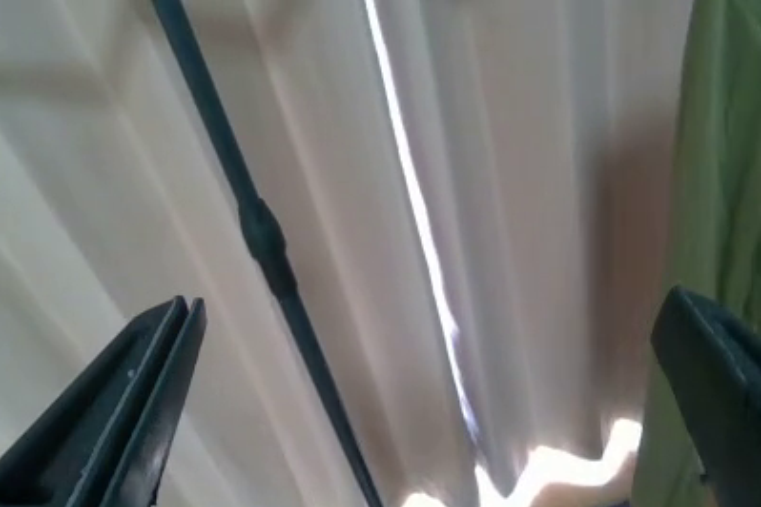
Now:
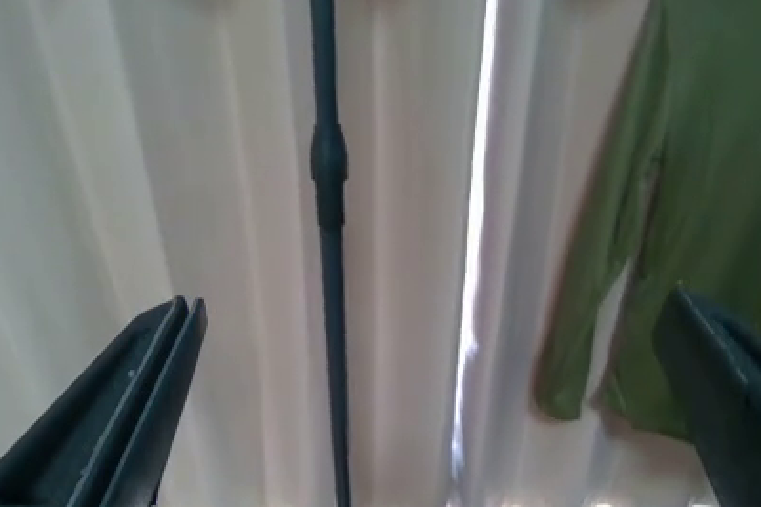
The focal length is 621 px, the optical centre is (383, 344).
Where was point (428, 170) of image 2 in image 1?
[358, 183]
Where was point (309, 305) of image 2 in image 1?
[288, 340]
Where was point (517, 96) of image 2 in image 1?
[421, 91]
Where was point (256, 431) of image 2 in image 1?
[278, 460]
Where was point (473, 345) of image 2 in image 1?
[455, 328]
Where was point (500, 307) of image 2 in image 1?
[468, 284]
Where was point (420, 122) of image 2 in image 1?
[336, 142]
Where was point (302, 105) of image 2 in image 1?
[216, 166]
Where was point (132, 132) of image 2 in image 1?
[63, 244]
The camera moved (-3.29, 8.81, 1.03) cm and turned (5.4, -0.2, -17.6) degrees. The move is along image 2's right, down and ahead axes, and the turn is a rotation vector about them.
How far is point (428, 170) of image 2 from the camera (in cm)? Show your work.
Match in image 1: (358, 183)
Lens distortion: small
Corrected for the turn = (358, 183) rotated by (-5.4, 0.2, 17.6) degrees = (401, 244)
Shift in y = 244 − 170 = 74 px
Pixels from centre = 244 − 344 = -100 px
Depth = (focal length × move down − pixels from centre × move ahead) / shift = (621 × 8.81 − (-100) × 1.03) / 74 = (5471.01 − (-103)) / 74 = 5574.01 / 74 = 75.3 cm
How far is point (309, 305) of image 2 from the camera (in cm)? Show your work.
Match in image 1: (288, 340)
Lens distortion: small
Corrected for the turn = (288, 340) rotated by (-5.4, 0.2, 17.6) degrees = (287, 369)
Shift in y = 369 − 305 = 64 px
Pixels from centre = 369 − 344 = 25 px
Depth = (focal length × move down − pixels from centre × move ahead) / shift = (621 × 8.81 − 25 × 1.03) / 64 = (5471.01 − 25.75) / 64 = 5445.26 / 64 = 85.1 cm
